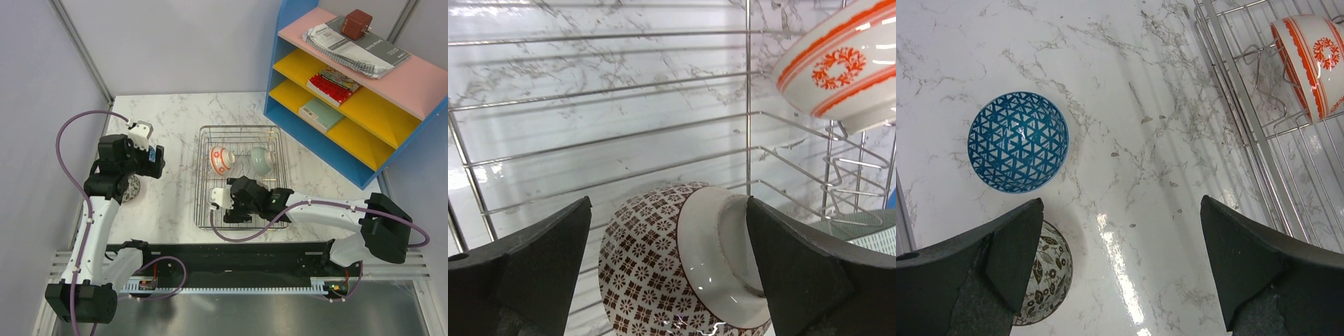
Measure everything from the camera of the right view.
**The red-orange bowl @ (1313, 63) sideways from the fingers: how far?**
That's 16.3 cm right.

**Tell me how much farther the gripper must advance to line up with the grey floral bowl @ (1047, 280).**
I'd say 2.7 cm.

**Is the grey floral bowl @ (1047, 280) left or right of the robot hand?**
Left, I think.

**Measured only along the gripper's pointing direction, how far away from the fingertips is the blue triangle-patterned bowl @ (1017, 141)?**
17.4 cm more.

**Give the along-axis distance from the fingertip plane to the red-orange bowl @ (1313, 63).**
Approximately 13.6 cm.

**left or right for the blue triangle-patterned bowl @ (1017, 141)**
Left, that's it.

